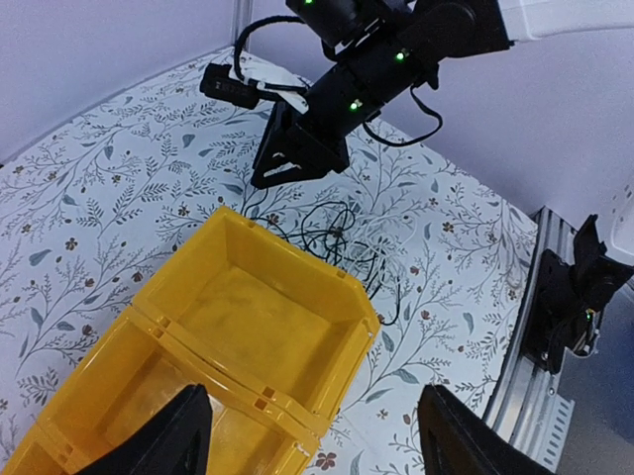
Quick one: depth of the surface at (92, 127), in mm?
Roughly 433 millimeters from the viewpoint.
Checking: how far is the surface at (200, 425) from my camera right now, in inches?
3.3 inches, roughly.
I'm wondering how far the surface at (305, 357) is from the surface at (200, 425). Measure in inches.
Close to 9.0 inches.
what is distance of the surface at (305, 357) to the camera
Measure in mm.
Roughly 302 millimeters from the viewpoint.
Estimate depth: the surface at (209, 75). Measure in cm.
Depth: 25.3 centimeters.
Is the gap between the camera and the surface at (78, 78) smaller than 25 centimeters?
no
